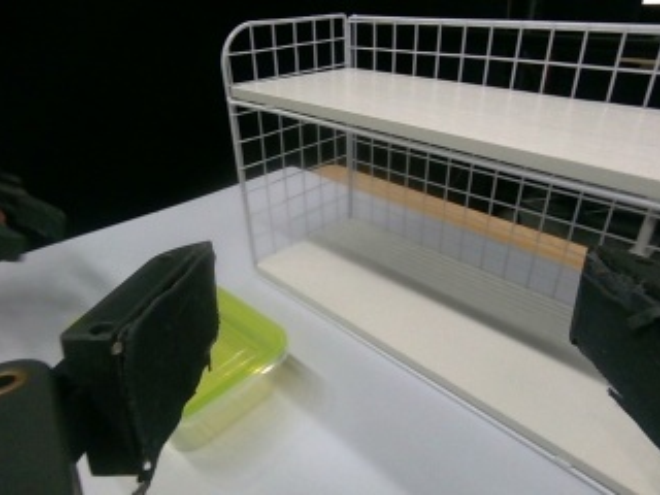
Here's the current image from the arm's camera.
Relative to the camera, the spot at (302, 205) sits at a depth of 64.8 centimetres.
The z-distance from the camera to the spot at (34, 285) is 49.5 centimetres.
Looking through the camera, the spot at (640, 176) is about 20.1 centimetres away.
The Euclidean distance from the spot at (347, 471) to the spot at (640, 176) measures 24.1 centimetres.
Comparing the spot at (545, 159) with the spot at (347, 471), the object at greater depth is the spot at (347, 471).
